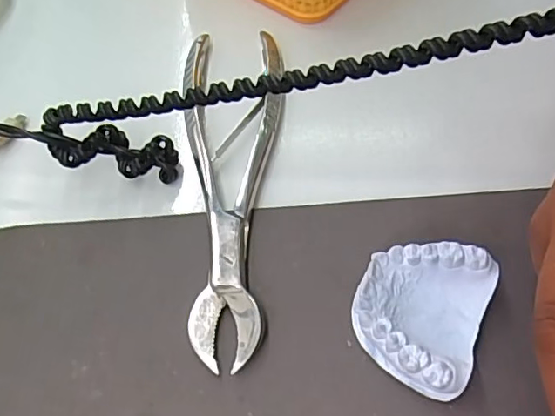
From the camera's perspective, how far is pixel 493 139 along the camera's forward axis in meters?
0.292

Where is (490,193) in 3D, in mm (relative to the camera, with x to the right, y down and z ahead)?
(104, -7, 273)

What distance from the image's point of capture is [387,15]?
13.93 inches

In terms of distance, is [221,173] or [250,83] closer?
[250,83]

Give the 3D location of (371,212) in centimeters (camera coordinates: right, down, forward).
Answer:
(4.6, 0.2, 27.1)

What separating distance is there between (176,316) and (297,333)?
0.179 ft

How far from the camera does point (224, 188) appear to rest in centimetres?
28.3

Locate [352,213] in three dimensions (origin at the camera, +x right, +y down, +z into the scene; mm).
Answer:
(37, 3, 271)

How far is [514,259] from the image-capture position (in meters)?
0.253

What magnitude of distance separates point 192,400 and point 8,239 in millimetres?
123

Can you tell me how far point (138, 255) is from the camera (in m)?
0.260

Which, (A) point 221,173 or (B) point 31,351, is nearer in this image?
(B) point 31,351

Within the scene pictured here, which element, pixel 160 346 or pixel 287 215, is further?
pixel 287 215

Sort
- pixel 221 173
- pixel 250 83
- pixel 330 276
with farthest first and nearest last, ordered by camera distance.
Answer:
pixel 221 173, pixel 330 276, pixel 250 83

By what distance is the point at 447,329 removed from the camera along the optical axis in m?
0.236

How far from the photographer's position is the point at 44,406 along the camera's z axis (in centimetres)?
22.5

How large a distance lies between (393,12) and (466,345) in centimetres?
22.1

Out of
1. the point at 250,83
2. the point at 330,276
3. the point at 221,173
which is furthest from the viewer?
the point at 221,173

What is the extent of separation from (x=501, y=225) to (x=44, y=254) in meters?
0.218

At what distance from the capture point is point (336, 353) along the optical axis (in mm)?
235

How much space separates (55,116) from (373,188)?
15.8cm

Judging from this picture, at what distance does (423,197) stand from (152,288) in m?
0.138

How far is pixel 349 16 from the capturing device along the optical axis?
344 millimetres
